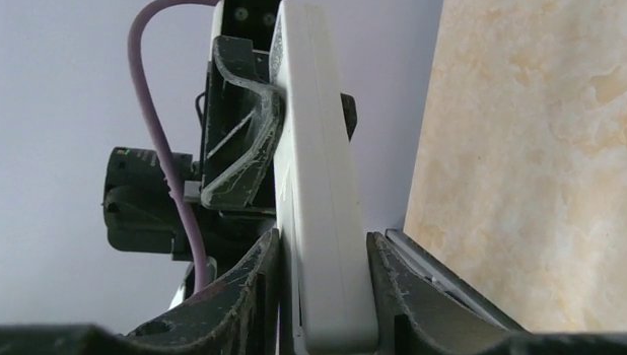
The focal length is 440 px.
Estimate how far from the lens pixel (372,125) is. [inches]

28.2

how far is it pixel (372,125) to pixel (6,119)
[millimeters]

518

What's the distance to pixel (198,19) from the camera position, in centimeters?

62.3

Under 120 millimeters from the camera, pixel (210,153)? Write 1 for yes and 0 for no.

0

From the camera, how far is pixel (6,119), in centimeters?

60.4

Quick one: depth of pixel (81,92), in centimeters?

61.5

